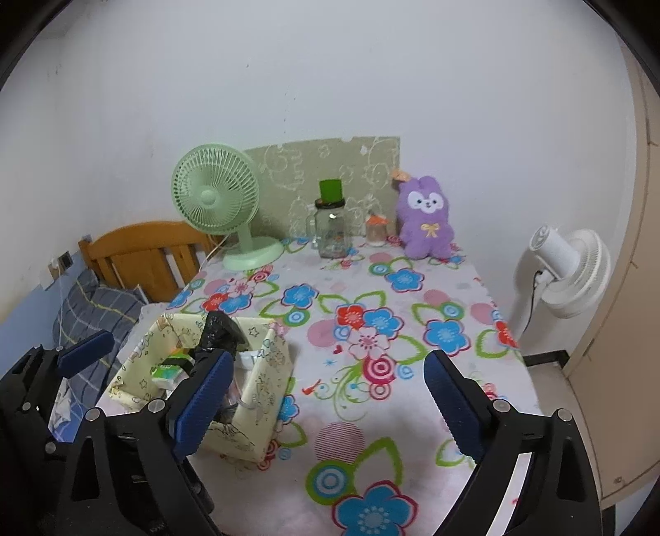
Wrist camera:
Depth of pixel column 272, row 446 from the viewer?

That's 0.246 metres.

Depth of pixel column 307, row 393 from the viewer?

That's 0.309 metres.

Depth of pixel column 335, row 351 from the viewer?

That's 0.370 metres.

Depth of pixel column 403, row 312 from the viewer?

That's 0.424 metres.

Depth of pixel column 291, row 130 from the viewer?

That's 0.574 metres.

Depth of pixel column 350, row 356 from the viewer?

That's 0.357 metres.

